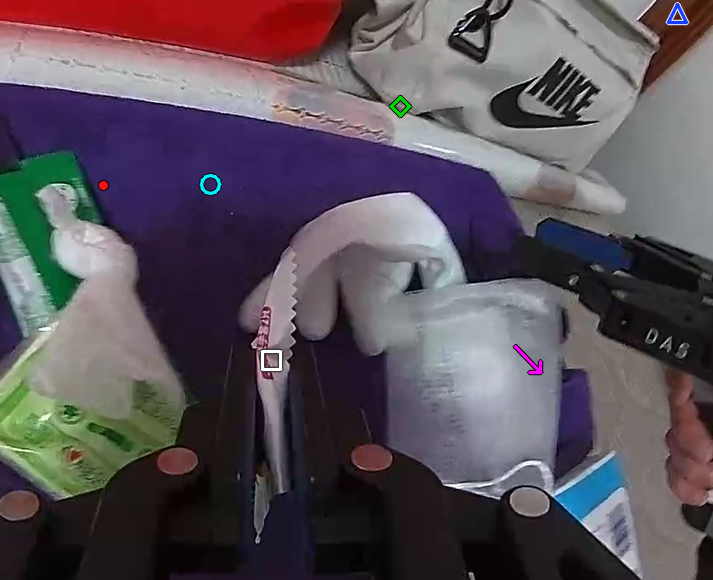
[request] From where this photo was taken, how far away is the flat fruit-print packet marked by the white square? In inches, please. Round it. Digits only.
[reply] 4
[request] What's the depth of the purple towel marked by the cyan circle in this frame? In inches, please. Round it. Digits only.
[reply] 9
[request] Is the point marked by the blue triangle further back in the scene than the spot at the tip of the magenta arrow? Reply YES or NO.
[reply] YES
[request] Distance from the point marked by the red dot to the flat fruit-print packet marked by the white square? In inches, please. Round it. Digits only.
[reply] 6
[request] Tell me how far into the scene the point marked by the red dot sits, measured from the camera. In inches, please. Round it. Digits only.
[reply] 8
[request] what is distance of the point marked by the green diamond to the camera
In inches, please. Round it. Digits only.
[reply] 14
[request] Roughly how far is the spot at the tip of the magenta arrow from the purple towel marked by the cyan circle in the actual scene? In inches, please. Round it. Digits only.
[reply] 7
